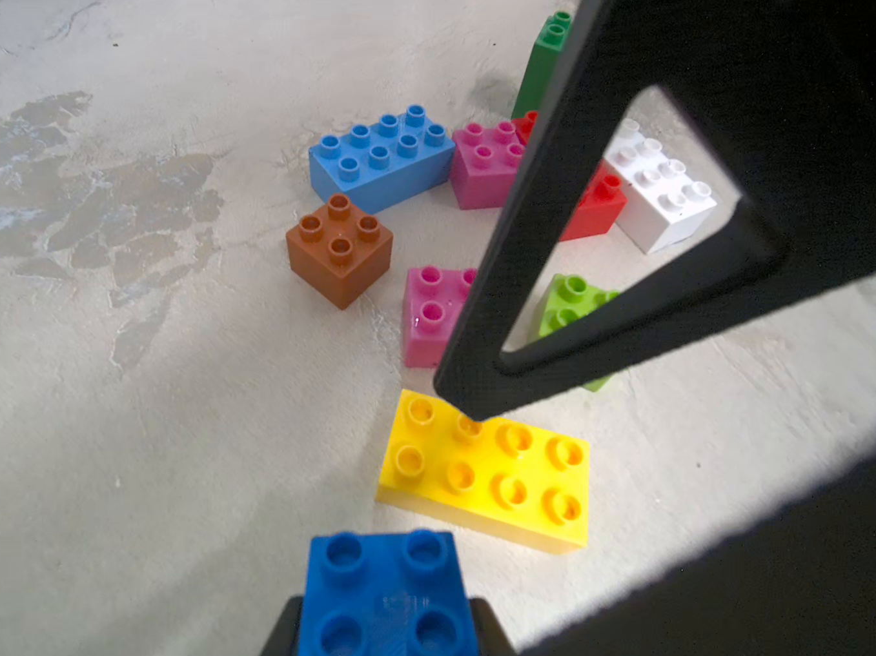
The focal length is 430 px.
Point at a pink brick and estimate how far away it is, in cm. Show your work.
Pixel: (488, 151)
Edge pixels: (484, 128), (489, 207)
Size in pixels = √((489 - 484)² + (207 - 128)²) = 79 px
Physical size ≈ 3.6 cm
Distance from the camera = focal length × physical size / size in pixels = 430 × 3.6 / 79 = 19.6 cm
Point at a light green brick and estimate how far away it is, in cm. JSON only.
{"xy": [570, 298], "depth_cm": 16.2}
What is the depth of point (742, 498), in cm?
15.0
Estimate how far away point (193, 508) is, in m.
0.133
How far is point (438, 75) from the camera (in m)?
0.250
